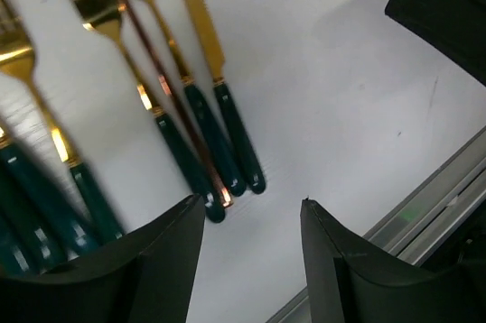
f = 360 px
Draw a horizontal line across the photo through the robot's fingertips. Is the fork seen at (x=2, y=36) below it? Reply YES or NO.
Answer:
NO
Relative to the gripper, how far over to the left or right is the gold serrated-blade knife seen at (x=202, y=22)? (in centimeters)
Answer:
left 3.4 centimeters
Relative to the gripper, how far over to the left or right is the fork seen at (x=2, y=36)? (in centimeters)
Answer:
left 12.9 centimeters
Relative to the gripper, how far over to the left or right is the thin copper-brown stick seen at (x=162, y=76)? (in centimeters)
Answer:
left 5.8 centimeters
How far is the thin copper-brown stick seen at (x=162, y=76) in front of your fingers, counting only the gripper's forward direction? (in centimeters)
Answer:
about 9.9 centimeters
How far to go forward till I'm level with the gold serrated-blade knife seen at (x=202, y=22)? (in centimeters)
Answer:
about 13.2 centimeters
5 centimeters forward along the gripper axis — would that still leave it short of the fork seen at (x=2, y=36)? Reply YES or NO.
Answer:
YES
